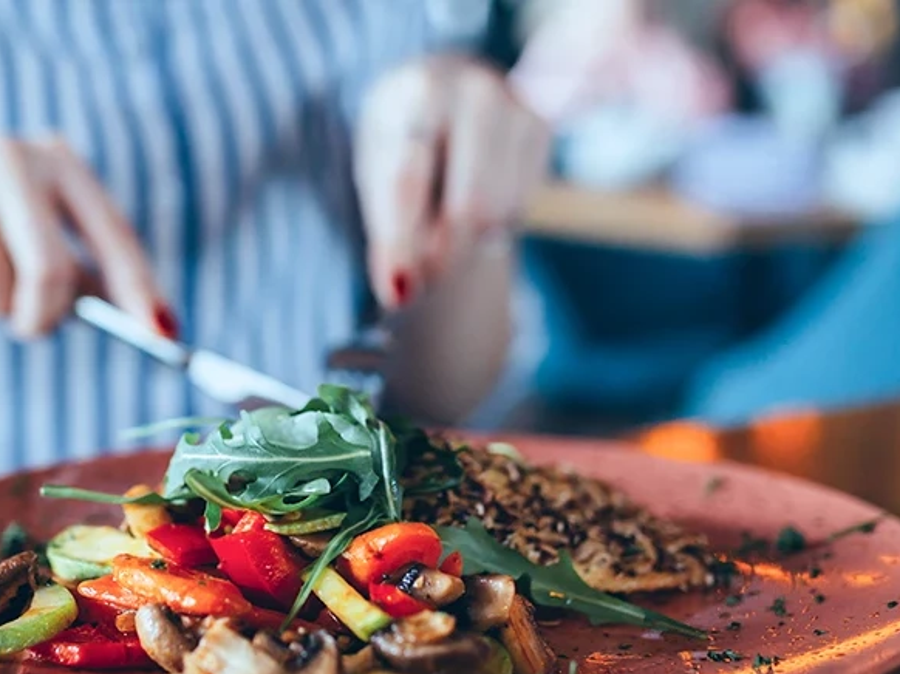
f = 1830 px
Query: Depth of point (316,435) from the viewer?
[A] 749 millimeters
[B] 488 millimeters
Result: B
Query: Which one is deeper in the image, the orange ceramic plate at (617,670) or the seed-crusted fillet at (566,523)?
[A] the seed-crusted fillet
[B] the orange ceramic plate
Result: A
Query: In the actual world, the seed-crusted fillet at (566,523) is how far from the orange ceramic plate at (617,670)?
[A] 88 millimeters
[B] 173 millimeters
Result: A
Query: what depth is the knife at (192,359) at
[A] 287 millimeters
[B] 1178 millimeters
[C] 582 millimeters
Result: C
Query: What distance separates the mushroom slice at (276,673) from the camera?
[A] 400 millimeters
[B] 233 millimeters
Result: A
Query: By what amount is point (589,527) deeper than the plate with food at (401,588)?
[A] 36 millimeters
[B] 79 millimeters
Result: B
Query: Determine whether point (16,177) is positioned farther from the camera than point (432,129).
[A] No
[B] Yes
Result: A
